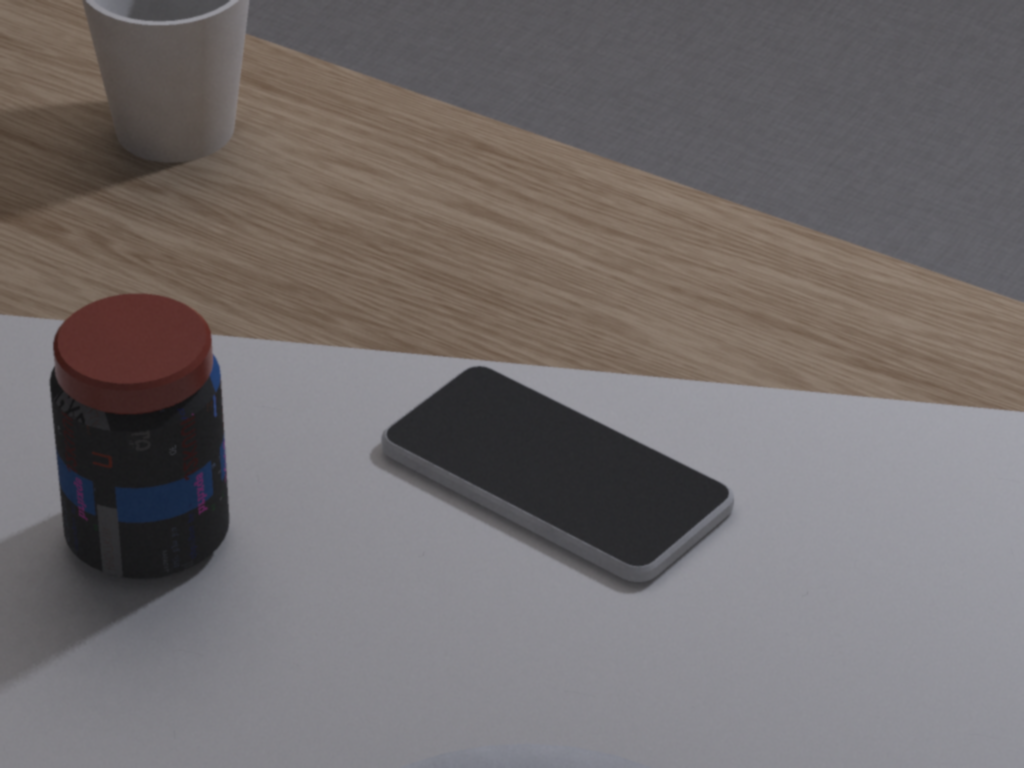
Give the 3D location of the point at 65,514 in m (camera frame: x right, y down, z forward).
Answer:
(-0.178, 0.052, 1.519)

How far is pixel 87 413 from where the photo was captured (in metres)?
1.472

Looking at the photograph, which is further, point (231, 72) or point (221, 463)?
point (231, 72)

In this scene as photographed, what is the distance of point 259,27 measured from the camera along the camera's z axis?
10.881ft

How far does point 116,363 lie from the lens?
1.469m

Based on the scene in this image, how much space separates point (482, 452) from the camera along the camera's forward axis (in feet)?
5.159

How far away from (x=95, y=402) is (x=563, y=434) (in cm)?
21.6

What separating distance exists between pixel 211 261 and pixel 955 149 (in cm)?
156.7

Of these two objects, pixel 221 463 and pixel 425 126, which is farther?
pixel 425 126

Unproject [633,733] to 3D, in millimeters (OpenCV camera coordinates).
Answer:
(46, 133, 1452)

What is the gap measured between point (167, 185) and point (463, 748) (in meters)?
0.396

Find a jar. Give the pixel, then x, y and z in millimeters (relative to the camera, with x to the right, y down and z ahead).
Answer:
(139, 436), at (-144, 20, 1470)

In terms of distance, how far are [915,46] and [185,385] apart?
1906mm

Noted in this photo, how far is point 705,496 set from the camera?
155.0 cm

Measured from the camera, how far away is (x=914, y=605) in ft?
4.954

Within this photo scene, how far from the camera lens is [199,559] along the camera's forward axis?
4.988ft

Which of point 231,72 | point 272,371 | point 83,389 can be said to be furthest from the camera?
point 231,72

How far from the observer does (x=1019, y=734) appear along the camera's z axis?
4.763ft
